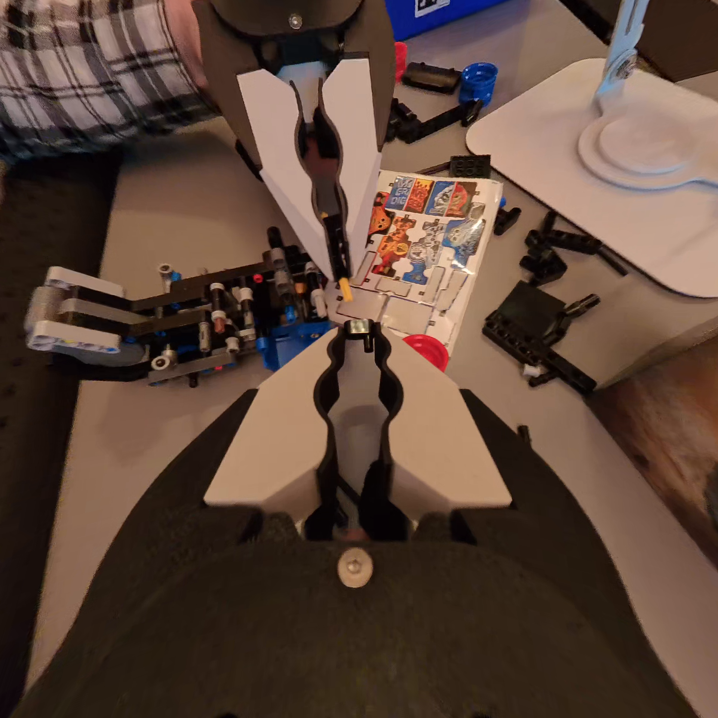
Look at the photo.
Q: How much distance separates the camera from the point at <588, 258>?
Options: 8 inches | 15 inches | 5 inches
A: 8 inches
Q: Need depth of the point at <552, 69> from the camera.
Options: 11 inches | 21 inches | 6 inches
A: 11 inches
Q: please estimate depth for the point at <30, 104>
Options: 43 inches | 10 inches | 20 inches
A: 10 inches
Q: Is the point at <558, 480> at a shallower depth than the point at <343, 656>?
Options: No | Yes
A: No
